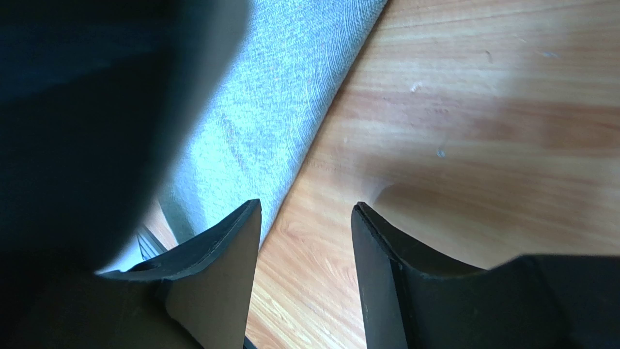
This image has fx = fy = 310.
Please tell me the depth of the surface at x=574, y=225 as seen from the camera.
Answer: 9.5 centimeters
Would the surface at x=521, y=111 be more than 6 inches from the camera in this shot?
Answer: nope
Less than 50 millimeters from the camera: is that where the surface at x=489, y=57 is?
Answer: nope
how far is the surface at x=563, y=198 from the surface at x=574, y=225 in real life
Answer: 0.9 centimeters
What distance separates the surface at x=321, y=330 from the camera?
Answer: 22.2 centimeters
